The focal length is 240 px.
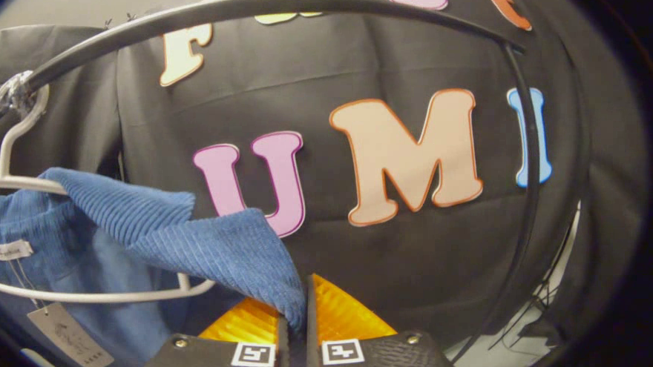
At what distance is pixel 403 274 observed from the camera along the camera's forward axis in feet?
1.97

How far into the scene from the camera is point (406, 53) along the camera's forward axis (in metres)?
0.49

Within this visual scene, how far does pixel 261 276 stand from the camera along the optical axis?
0.376ft

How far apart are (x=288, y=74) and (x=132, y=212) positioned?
1.779 feet

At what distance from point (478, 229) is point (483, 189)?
129 mm

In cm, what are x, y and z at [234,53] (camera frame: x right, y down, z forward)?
(-24.7, -42.2, 53.5)

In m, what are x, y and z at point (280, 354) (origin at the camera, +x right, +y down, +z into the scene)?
(-0.014, 0.073, 0.065)

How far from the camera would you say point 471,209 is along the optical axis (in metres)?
0.55

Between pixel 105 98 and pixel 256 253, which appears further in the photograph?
pixel 105 98

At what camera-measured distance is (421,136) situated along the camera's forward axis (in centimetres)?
51.4

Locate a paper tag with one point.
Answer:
[70,338]

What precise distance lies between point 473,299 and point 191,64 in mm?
1270

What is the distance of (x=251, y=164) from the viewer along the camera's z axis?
576 millimetres

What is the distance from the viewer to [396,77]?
1.658 ft

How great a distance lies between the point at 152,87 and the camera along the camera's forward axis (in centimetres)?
56.6

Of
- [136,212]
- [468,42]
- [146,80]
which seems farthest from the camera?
[146,80]

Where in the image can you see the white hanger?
[62, 292]

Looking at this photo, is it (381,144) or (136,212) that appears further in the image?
(381,144)

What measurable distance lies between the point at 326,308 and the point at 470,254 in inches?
25.96
